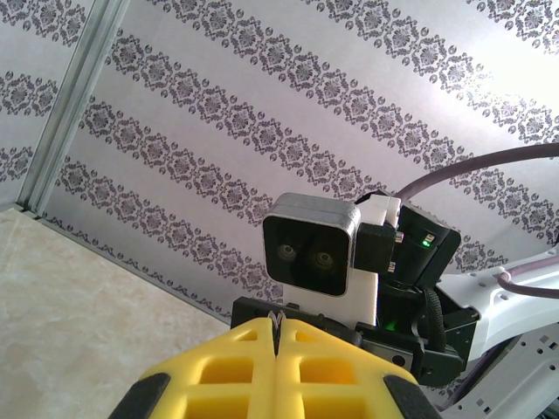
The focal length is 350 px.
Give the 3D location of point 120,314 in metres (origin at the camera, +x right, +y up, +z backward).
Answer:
(-0.237, -0.159, -0.530)

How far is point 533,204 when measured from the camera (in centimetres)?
66.6

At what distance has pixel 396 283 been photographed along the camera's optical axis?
0.784 feet

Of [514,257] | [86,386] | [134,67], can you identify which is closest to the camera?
[86,386]

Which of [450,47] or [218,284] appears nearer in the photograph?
[450,47]

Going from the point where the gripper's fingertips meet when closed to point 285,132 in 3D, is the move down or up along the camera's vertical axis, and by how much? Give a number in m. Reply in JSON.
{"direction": "up", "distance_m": 0.186}

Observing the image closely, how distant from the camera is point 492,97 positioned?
2.035ft

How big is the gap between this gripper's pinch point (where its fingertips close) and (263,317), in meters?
0.09

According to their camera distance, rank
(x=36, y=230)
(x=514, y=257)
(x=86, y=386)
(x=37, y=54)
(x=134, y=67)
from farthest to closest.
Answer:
(x=514, y=257) → (x=134, y=67) → (x=36, y=230) → (x=37, y=54) → (x=86, y=386)

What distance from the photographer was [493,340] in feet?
0.94

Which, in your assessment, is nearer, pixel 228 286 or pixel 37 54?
pixel 37 54

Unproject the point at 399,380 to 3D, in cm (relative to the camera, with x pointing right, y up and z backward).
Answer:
(2.3, -3.1, -6.2)

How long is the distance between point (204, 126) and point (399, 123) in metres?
0.37

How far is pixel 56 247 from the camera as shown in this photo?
589mm

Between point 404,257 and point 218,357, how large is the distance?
0.19 m

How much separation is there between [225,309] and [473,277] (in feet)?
1.78

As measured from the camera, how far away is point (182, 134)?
664 mm

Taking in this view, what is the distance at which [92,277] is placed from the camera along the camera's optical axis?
1.876 feet

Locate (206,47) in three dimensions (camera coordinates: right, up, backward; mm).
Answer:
(-122, 301, -623)

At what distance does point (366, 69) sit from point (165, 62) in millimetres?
369

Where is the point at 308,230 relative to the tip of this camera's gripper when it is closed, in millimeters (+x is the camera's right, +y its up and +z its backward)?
(15, 26, -64)

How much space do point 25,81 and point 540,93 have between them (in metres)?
0.88

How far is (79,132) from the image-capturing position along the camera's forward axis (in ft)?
2.20

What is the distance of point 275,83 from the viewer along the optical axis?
63.3 cm

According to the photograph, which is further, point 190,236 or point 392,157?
point 190,236

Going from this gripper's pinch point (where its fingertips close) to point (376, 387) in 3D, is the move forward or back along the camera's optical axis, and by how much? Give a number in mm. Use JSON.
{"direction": "back", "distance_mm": 34}

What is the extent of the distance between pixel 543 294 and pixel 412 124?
422mm
